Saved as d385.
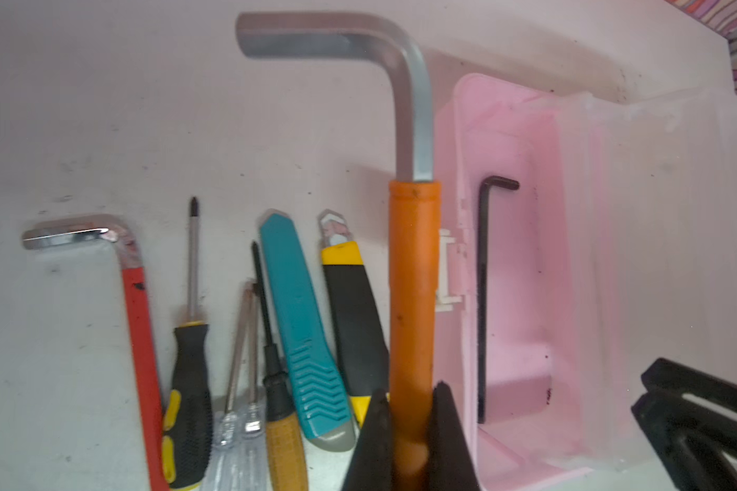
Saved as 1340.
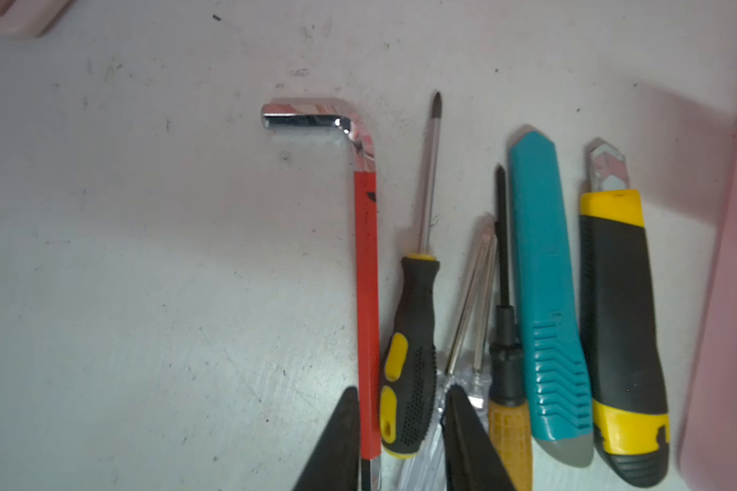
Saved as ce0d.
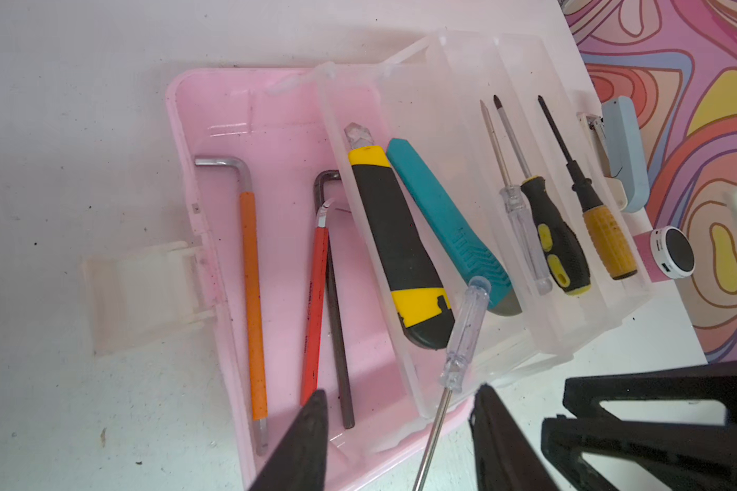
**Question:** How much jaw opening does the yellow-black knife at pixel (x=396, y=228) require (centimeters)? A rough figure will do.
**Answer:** 3 cm

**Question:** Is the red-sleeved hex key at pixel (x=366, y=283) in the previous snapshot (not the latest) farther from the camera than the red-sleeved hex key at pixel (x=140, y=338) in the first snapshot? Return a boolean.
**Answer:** False

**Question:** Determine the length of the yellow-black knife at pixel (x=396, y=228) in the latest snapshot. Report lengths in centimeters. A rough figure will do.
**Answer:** 16 cm

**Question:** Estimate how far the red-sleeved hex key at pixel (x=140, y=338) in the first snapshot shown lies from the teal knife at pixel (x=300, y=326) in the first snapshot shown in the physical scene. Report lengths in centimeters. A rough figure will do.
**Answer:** 9 cm

